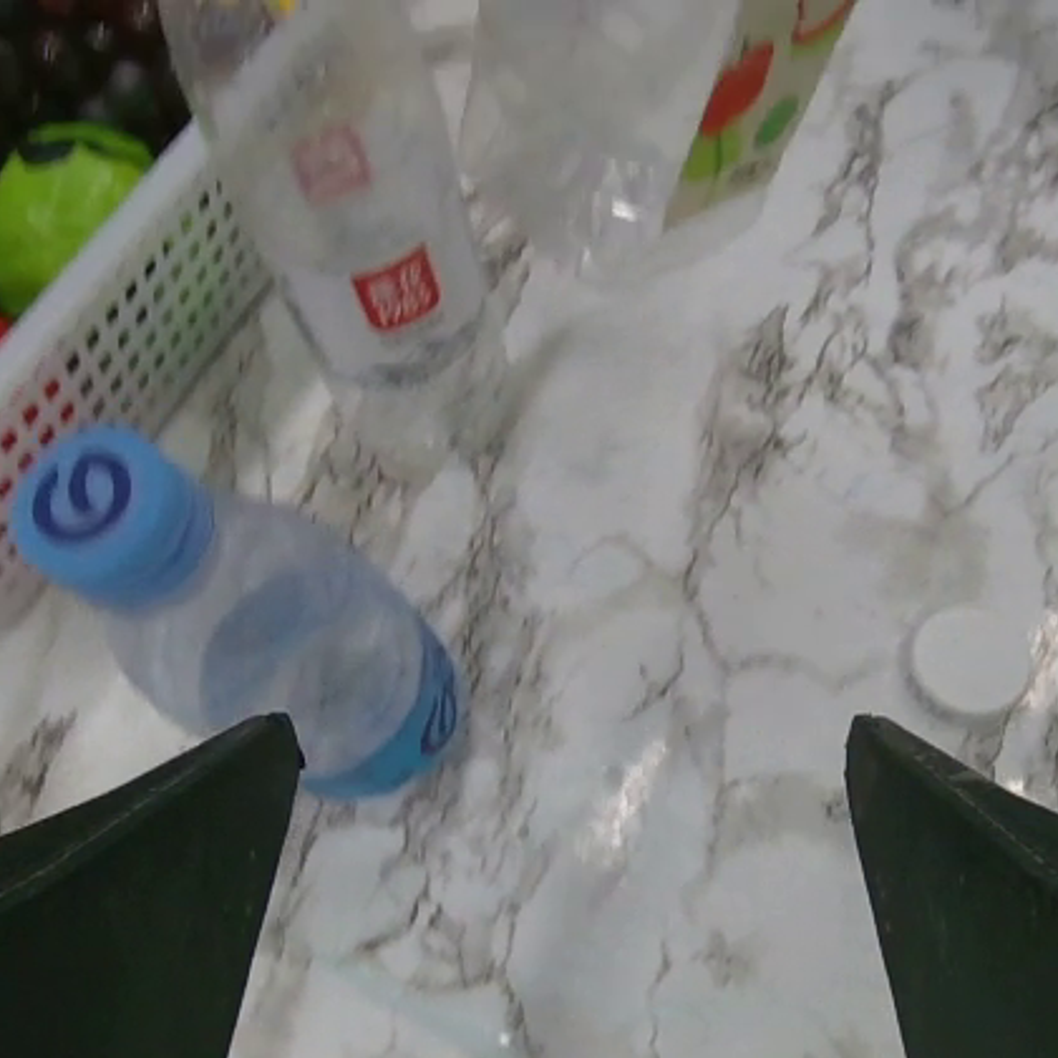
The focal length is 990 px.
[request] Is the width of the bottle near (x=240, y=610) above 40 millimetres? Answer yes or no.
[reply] yes
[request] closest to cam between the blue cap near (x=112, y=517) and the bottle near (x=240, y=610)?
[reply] The blue cap is in front.
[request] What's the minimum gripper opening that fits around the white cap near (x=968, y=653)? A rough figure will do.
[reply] 4 centimetres, roughly.
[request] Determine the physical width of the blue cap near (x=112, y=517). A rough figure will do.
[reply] Probably around 3 centimetres.
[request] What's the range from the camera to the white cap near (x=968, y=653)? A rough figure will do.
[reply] The camera is 32 centimetres from the white cap near (x=968, y=653).
